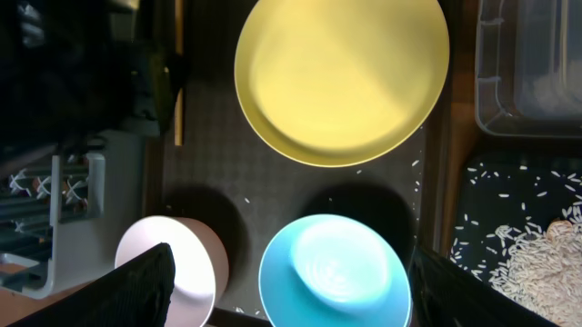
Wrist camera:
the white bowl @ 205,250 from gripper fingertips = 7.5 inches.
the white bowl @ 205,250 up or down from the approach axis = Down.
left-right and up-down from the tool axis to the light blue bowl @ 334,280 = Right by 1.6 inches, down by 5.6 inches.
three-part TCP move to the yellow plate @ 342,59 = Right by 1.9 inches, up by 1.8 inches, forward by 8.4 inches.
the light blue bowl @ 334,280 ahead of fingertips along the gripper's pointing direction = 5.2 inches.
